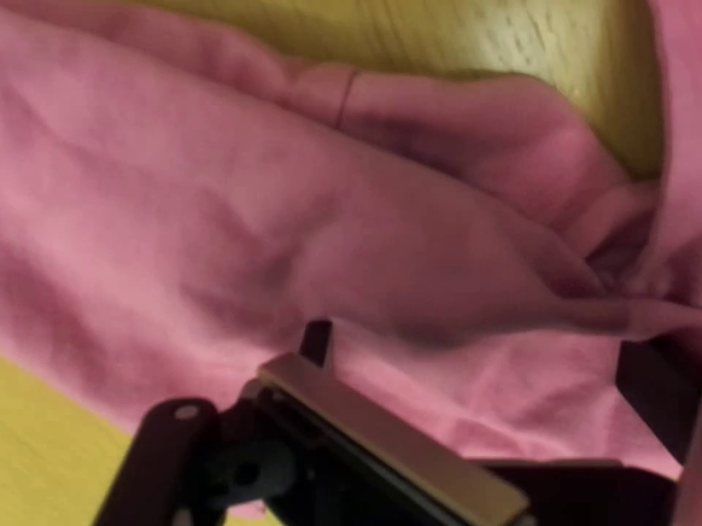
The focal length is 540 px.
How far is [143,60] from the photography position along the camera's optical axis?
0.128 meters

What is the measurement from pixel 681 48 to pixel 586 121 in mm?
25

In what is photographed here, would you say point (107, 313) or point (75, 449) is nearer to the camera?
point (107, 313)

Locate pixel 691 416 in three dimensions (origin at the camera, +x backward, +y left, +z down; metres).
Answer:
(-0.121, -0.079, 0.036)

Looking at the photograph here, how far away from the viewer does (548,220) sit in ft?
0.456

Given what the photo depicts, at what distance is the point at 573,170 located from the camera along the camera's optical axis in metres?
0.134

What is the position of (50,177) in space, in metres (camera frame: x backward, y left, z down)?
(-0.144, 0.078, -0.022)

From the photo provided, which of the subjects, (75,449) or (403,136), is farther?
(75,449)

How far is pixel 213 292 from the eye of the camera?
0.487 feet

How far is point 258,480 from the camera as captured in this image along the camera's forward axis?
0.372 ft

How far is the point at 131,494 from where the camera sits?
8.4 centimetres

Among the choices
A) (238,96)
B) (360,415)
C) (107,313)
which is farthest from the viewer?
(107,313)

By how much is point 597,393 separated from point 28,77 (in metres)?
0.168

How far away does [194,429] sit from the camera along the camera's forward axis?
10.0cm

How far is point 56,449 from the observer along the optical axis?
204 millimetres

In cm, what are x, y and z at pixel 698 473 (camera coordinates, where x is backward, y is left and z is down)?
(-8.0, -5.4, 3.2)

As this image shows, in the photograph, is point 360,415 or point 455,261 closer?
point 360,415

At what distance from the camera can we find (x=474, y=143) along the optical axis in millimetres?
133

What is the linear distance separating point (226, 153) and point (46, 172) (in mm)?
49

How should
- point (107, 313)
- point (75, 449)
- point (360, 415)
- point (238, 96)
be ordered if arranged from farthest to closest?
1. point (75, 449)
2. point (107, 313)
3. point (238, 96)
4. point (360, 415)

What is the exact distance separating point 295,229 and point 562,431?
9.4 centimetres

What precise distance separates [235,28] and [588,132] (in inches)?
3.52

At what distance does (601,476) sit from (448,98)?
88mm
